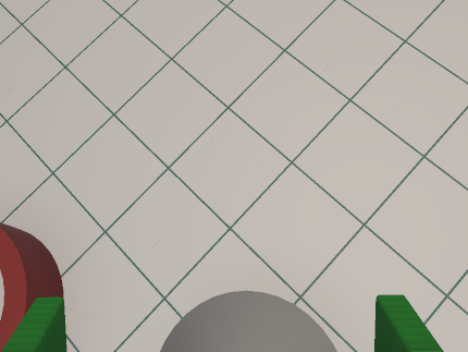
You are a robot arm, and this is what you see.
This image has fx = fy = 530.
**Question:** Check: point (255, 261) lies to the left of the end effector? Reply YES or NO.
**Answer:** NO

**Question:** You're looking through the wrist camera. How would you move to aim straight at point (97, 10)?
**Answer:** left 9.1 cm and up 8.8 cm

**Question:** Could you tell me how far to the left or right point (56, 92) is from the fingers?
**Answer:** left 11.5 cm

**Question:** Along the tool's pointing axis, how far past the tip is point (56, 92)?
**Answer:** 25.4 cm

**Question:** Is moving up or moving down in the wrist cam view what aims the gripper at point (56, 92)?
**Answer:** up

